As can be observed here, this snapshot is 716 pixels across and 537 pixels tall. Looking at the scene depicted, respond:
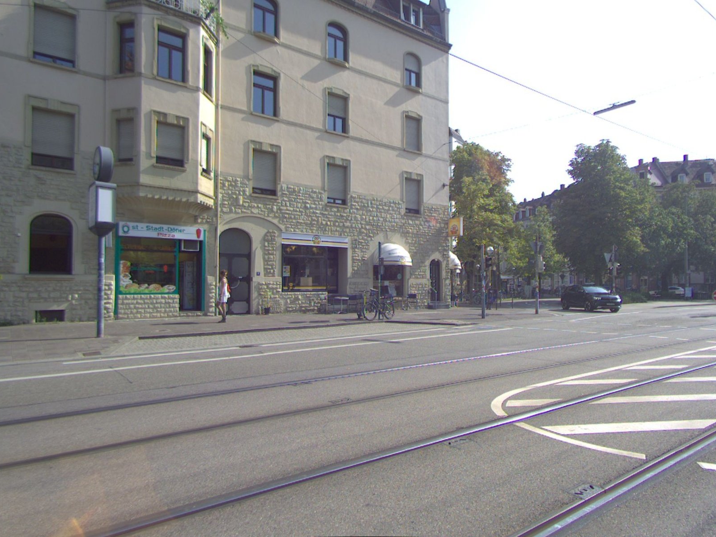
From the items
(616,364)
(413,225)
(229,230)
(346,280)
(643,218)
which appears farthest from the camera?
(643,218)

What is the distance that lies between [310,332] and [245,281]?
5965 millimetres

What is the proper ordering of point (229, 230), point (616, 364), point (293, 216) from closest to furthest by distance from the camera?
point (616, 364)
point (229, 230)
point (293, 216)

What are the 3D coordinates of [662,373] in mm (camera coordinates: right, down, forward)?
(4922, 1634, 6966)

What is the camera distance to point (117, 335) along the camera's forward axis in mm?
12464

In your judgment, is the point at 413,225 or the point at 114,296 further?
the point at 413,225

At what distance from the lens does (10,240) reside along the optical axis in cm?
1479

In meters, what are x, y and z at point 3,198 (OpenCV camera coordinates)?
(-11.52, -2.19, 14.69)

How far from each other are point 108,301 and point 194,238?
3828mm

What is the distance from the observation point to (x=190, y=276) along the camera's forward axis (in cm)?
1930

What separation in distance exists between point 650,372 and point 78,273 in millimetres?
17046

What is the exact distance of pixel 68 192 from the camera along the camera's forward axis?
51.4ft

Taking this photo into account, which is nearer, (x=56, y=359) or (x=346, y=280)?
(x=56, y=359)

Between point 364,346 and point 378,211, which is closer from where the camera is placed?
point 364,346

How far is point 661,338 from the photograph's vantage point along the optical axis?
11431mm

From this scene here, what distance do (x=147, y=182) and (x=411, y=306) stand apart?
14.0 metres

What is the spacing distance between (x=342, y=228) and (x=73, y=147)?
37.4ft

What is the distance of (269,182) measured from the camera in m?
20.2

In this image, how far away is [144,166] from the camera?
16.0m

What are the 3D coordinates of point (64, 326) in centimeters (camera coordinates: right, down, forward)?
(-891, 171, 1365)

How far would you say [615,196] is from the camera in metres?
35.6

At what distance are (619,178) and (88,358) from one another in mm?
39815

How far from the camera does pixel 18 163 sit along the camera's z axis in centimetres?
1494
